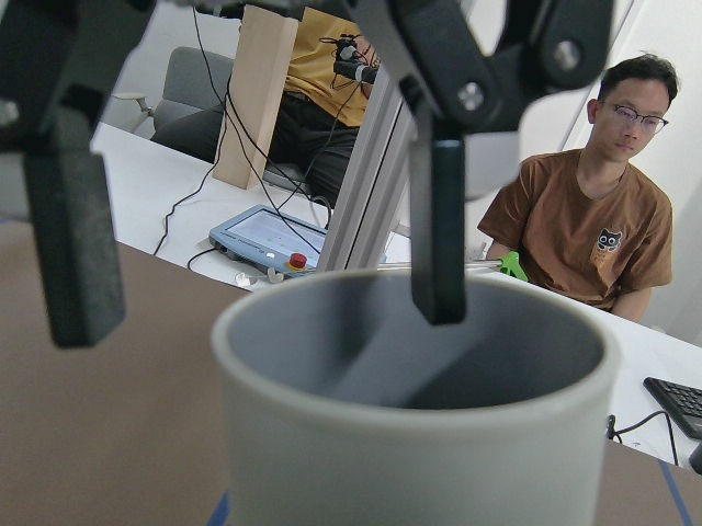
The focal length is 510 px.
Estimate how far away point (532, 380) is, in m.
0.142
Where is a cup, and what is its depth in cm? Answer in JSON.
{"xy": [369, 415], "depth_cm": 8.3}
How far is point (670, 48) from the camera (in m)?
2.056
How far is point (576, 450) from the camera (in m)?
0.095
